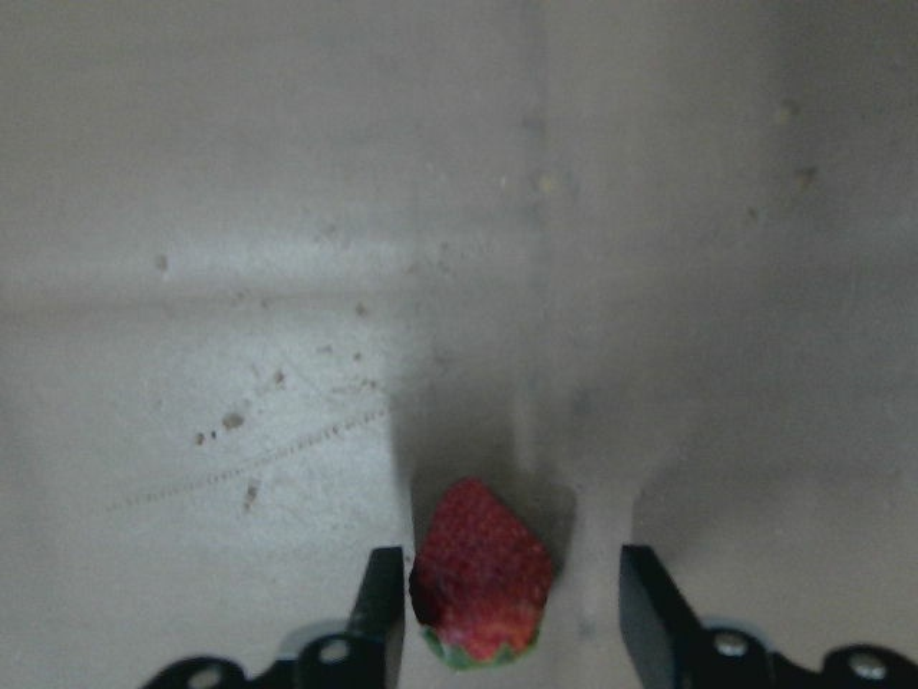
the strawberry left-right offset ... left: 0.8 centimeters
